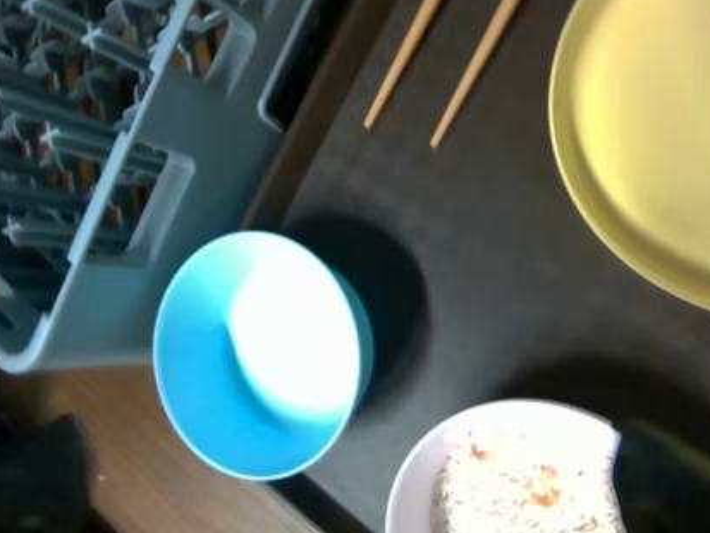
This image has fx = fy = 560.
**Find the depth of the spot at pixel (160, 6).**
35.9 centimeters.

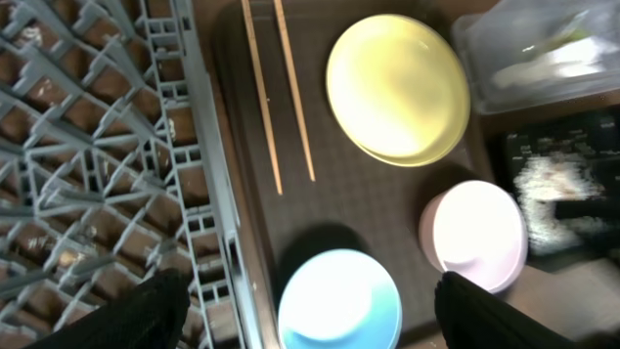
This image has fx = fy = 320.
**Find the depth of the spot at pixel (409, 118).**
39.0 centimeters.

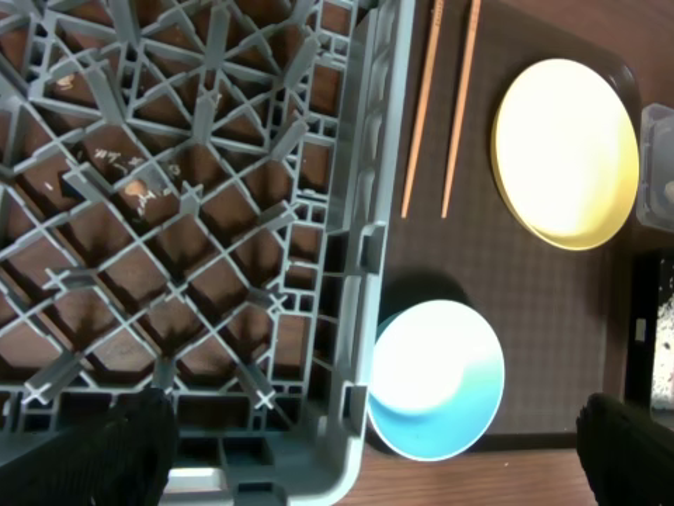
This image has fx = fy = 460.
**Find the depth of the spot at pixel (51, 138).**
29.8 centimeters.

